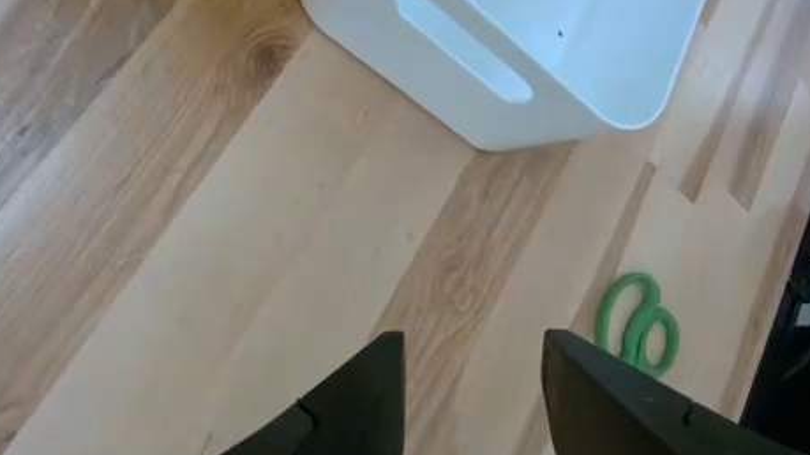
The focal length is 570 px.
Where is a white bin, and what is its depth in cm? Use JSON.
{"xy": [597, 9], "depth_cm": 29.0}
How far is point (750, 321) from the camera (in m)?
0.349
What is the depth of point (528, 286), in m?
0.275
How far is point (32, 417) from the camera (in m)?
0.184
